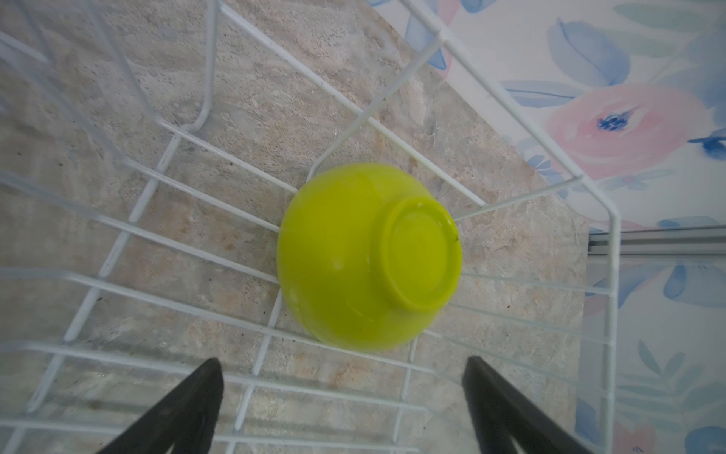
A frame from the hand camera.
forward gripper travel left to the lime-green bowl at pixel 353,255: 3.6 cm.
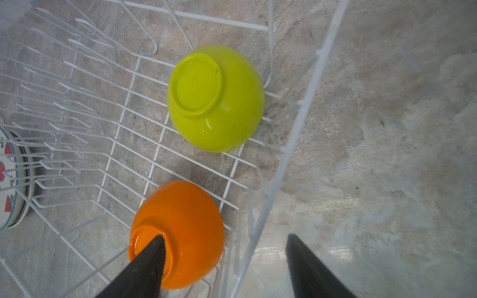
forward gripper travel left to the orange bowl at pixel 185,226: 5.6 cm.
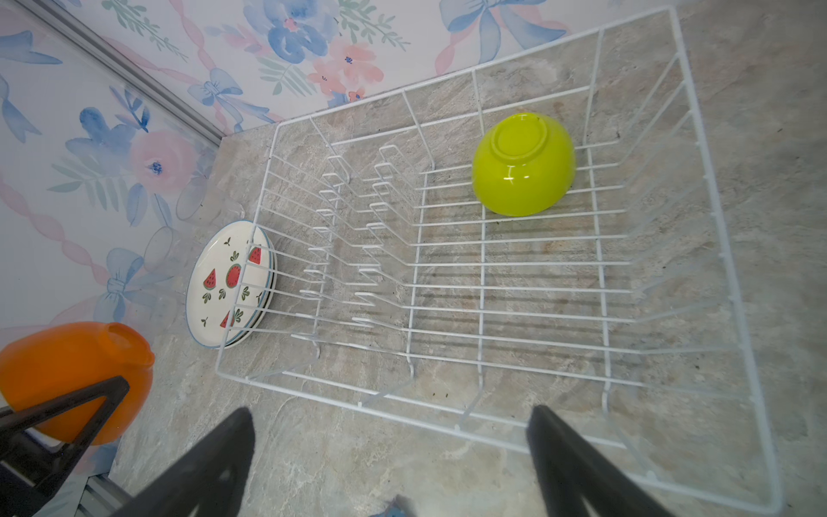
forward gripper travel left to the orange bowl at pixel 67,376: 11.0 cm.
